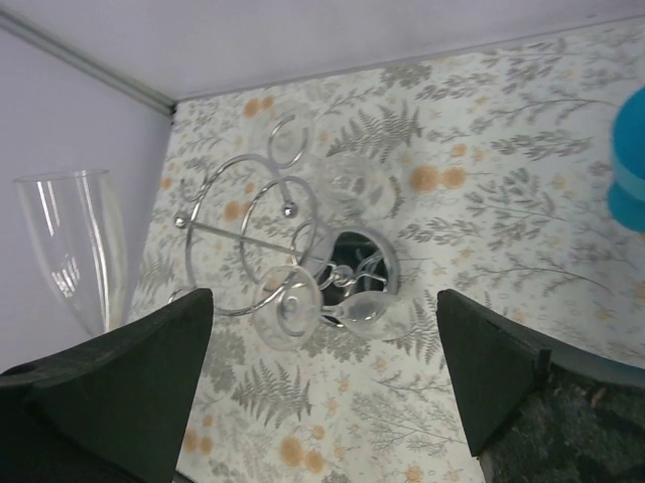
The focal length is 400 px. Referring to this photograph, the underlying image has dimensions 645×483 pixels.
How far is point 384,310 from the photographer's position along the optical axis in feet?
1.684

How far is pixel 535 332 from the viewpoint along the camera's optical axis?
9.7 centimetres

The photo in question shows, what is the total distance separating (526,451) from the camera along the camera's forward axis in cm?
8.2

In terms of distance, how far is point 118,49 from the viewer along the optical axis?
0.725 metres

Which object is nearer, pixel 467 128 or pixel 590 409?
pixel 590 409

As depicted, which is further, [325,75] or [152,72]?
[152,72]

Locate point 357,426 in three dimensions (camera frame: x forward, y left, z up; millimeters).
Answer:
(519, -41, -238)

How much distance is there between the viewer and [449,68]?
0.546 meters

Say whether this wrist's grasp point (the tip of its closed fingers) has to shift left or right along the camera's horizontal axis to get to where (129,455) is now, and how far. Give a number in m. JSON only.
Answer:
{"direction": "left", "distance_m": 0.043}

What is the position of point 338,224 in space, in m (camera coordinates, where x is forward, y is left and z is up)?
(0.592, -0.018, 0.032)

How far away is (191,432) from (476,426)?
2.233 feet

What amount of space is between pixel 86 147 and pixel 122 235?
19.9 centimetres

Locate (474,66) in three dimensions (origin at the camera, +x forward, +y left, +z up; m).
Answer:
(0.528, -0.200, 0.242)

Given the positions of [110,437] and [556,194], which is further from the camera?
[556,194]

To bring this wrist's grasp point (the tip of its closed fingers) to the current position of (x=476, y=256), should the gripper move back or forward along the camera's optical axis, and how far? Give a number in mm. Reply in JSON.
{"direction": "forward", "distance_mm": 331}

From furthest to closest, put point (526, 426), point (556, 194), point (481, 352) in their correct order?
point (556, 194) > point (481, 352) > point (526, 426)

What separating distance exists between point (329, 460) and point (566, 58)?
1.941 ft

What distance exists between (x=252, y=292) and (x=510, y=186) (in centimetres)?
42.0

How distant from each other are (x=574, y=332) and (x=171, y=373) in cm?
43.3

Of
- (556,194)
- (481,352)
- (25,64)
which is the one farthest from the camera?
(25,64)

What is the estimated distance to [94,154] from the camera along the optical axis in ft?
2.666

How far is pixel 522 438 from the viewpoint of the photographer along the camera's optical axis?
0.084 meters

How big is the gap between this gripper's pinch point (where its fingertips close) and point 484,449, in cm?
7.2

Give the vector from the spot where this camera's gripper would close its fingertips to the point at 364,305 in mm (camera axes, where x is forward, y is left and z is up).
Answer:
(373, -51, -60)

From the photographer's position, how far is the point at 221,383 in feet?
2.160

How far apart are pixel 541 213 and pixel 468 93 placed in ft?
0.634

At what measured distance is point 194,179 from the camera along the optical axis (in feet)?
2.633
